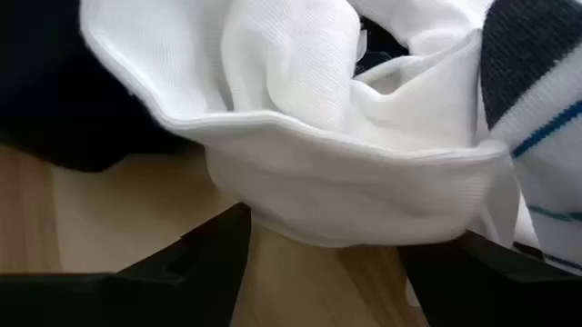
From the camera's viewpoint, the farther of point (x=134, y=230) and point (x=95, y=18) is point (x=134, y=230).
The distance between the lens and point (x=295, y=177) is 7.1 centimetres.
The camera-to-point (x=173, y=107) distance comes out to 6.7 centimetres.
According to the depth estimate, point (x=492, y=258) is 6.4 centimetres from the camera.
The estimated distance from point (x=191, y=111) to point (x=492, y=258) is 7.6 centimetres.
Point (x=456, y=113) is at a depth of 6.6 centimetres.
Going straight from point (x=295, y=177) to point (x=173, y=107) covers 3.2 centimetres.
